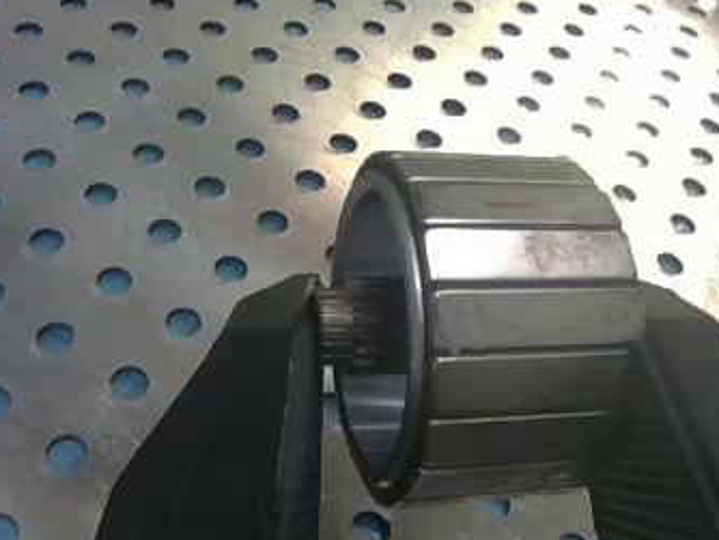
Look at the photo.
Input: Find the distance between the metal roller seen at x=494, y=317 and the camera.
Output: 3in
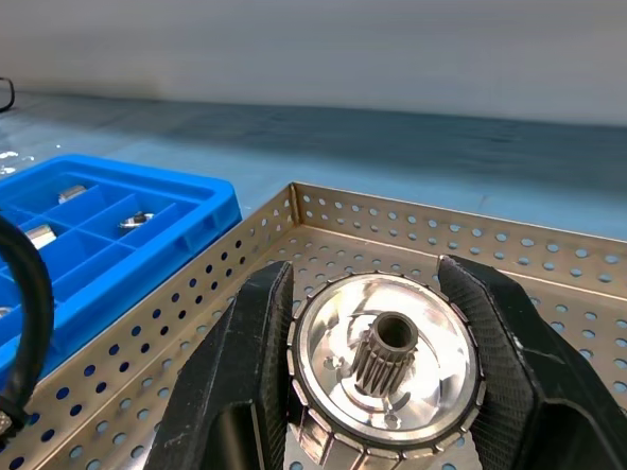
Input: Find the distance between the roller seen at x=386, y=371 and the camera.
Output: 3in
